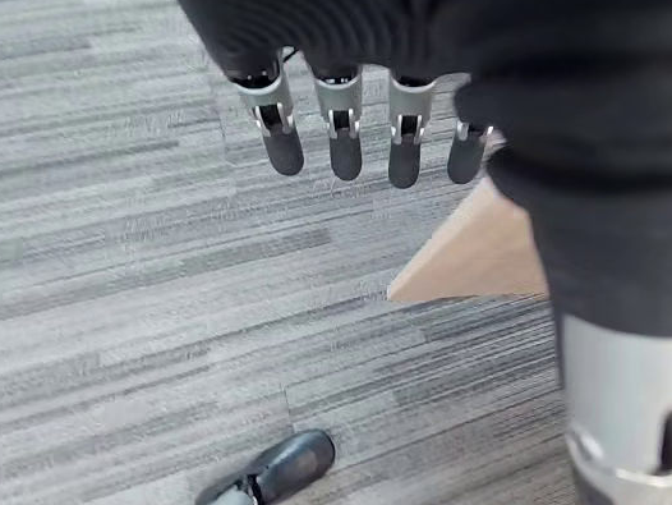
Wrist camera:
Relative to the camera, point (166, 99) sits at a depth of 28.1in.
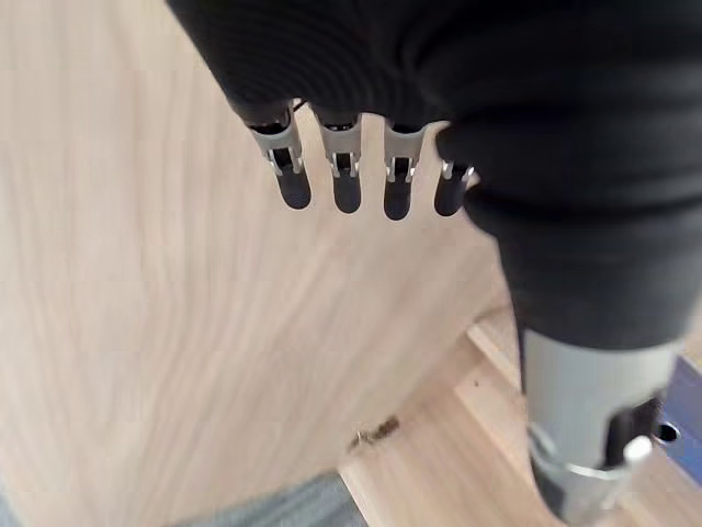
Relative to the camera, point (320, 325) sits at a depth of 13.7in.
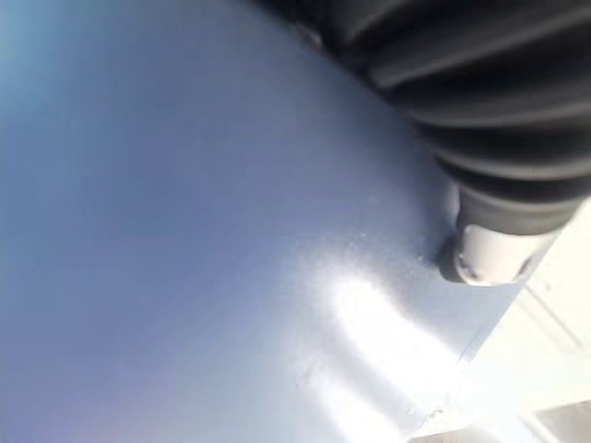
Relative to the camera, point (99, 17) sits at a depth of 2.9in.
